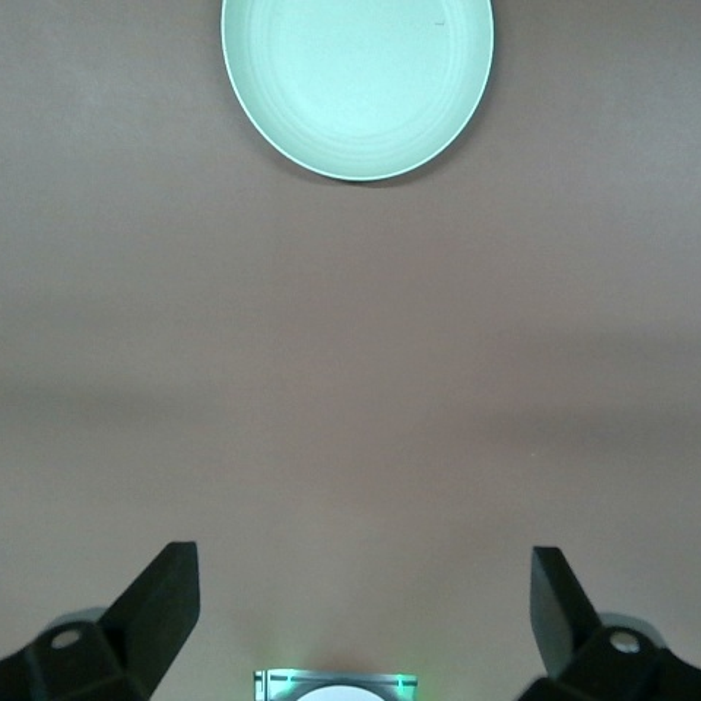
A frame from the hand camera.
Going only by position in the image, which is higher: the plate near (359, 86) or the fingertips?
The plate near (359, 86) is higher in the image.
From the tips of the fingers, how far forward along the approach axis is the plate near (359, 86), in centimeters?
36.4 cm more.
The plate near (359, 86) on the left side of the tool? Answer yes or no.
yes
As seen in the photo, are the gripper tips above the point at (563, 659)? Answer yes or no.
Yes.
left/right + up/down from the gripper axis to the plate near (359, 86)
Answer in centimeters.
It's 2.7 cm to the left and 25.4 cm up.
